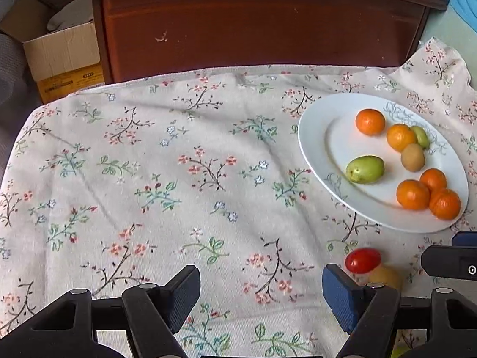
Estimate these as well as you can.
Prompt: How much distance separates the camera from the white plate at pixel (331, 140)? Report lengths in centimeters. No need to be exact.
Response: Around 33 cm.

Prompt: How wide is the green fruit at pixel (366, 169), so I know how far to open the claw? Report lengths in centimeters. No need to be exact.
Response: Around 3 cm across.

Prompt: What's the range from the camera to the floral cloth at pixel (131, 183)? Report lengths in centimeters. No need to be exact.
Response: That's 27 cm.

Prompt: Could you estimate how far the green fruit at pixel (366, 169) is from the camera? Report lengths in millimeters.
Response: Depth: 281 mm.

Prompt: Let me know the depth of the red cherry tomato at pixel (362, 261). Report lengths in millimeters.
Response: 231 mm or so.

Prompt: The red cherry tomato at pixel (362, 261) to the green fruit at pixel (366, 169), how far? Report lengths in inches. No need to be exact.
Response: My estimate is 4 in.

